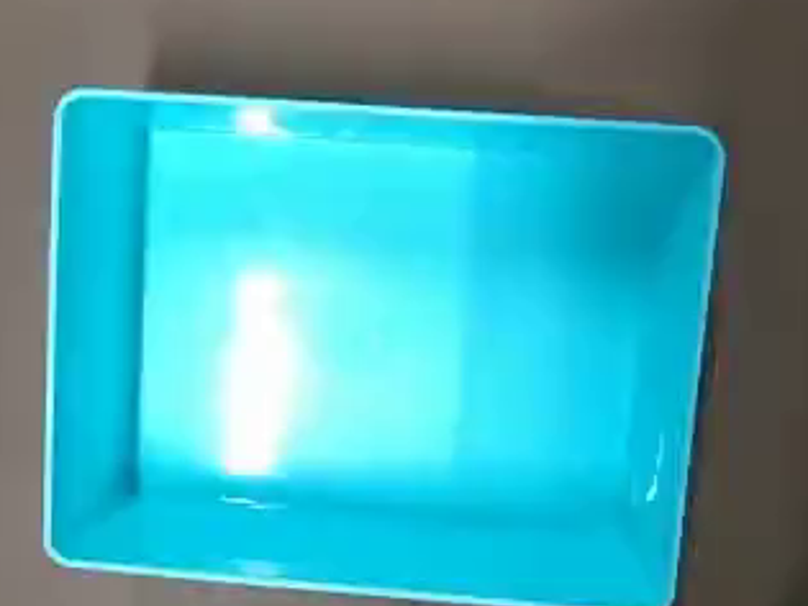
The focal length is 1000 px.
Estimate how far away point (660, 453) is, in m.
0.522
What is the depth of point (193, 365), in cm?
60.1
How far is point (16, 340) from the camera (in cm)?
60.4
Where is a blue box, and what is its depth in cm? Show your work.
Position in the image: (373, 568)
Edges: (49, 327), (704, 375)
Apparent span = √((704 − 49)² + (375 − 327)²) = 657 px
Real span ≈ 32.9 cm
Depth = focal length × real span / apparent span = 1000 × 32.9 / 657 = 50.1 cm
